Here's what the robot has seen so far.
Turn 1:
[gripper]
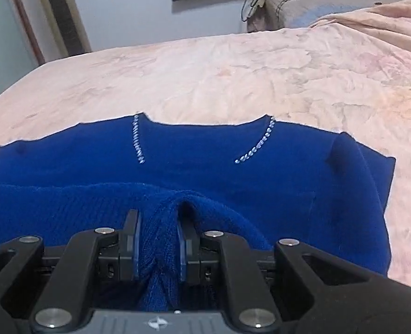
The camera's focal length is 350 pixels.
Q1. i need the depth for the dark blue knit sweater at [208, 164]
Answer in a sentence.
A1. The distance between the lens and the dark blue knit sweater at [208, 164] is 0.347 metres.

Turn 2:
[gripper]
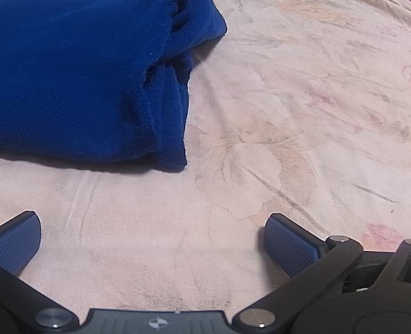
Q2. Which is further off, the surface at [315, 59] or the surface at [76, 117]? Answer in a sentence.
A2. Looking at the surface at [315, 59] and the surface at [76, 117], the one further back is the surface at [315, 59].

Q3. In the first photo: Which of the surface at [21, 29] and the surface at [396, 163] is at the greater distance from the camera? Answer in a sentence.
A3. Of the surface at [21, 29] and the surface at [396, 163], the camera is farther from the surface at [21, 29].

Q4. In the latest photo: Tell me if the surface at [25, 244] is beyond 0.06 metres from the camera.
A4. yes

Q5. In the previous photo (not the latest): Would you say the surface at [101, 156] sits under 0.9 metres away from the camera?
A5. yes

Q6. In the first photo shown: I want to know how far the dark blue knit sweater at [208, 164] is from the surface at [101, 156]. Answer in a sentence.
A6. The real-world distance between the dark blue knit sweater at [208, 164] and the surface at [101, 156] is approximately 0.134 metres.

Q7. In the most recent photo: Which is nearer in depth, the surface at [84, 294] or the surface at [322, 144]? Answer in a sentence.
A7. Looking at the surface at [84, 294] and the surface at [322, 144], the camera sits closer to the surface at [84, 294].

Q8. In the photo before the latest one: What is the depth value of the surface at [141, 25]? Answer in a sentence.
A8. The estimated depth of the surface at [141, 25] from the camera is 1.410 metres.

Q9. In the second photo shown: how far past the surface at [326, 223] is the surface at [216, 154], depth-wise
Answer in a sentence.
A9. The difference in camera distance, the surface at [216, 154] minus the surface at [326, 223], is 0.030 metres.

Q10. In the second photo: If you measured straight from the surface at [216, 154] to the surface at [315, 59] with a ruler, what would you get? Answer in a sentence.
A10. The direct distance between the surface at [216, 154] and the surface at [315, 59] works out to 0.162 metres.

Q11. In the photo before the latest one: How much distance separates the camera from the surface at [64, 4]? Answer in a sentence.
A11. The distance between the lens and the surface at [64, 4] is 1.132 metres.

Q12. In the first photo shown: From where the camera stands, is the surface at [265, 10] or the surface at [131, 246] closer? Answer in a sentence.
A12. Between the surface at [265, 10] and the surface at [131, 246], the one that comes first in depth is the surface at [131, 246].

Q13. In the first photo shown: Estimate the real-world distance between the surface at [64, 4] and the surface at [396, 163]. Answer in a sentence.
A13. The surface at [64, 4] and the surface at [396, 163] are 1.256 metres apart.

